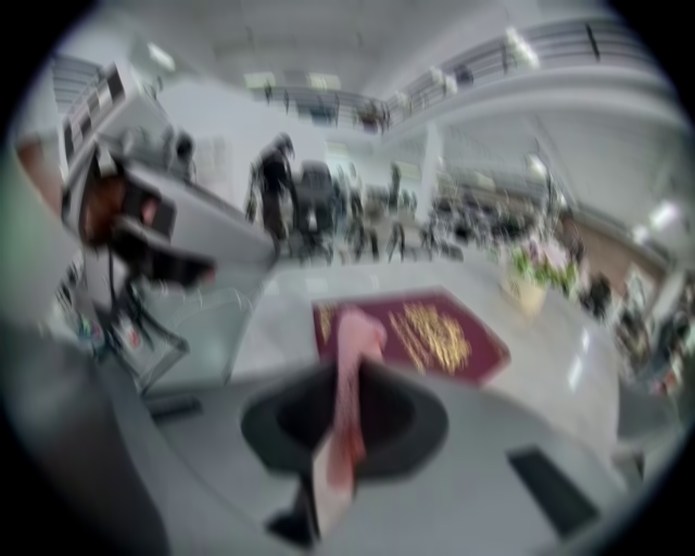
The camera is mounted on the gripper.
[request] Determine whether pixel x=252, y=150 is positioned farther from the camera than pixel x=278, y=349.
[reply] yes
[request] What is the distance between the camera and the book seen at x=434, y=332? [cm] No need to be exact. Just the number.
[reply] 18
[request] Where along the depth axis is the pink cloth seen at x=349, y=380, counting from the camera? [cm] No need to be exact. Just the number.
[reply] 8
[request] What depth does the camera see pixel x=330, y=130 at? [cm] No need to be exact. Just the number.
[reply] 337
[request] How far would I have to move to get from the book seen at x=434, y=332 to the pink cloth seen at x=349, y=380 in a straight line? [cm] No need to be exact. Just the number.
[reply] 14
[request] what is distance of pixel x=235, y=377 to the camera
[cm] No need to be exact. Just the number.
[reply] 15
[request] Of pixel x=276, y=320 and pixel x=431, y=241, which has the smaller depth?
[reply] pixel x=276, y=320
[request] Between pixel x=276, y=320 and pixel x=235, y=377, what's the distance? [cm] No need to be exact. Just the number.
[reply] 10
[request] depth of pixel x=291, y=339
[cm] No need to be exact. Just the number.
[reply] 21
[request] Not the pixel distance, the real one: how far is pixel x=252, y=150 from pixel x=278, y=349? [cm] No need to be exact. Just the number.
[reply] 377
